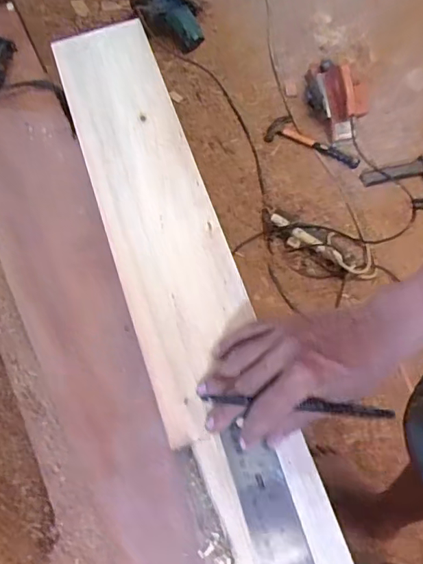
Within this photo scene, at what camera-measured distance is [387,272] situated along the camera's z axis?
1.319m

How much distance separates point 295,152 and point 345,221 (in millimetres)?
264

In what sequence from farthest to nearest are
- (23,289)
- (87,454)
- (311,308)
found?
(311,308) → (23,289) → (87,454)

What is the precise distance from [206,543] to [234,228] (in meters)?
1.029

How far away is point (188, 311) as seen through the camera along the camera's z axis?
1.566 feet

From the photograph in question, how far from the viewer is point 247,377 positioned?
405 millimetres

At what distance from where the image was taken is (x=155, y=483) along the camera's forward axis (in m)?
0.446

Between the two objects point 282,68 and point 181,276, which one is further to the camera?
point 282,68

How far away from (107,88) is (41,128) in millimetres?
90

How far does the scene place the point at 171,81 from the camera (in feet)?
5.088

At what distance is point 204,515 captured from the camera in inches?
16.47

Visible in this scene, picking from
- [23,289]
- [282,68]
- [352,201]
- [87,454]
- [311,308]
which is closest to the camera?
[87,454]

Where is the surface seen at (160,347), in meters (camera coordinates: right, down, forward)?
(-0.047, 0.060, 0.466)

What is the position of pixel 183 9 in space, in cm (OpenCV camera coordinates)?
(-8.9, -85.2, 161.8)

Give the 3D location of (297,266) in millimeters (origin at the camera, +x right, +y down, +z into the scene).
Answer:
(219, -38, 1327)

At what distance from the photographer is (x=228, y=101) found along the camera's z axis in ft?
5.160

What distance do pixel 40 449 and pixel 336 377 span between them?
0.320 metres

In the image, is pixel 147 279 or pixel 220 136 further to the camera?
pixel 220 136

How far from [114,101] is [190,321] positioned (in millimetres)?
267

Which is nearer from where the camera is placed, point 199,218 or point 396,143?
point 199,218

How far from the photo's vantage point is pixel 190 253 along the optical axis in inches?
19.72

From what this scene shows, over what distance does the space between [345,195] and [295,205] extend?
0.151m

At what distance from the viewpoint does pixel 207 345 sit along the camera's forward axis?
1.508ft
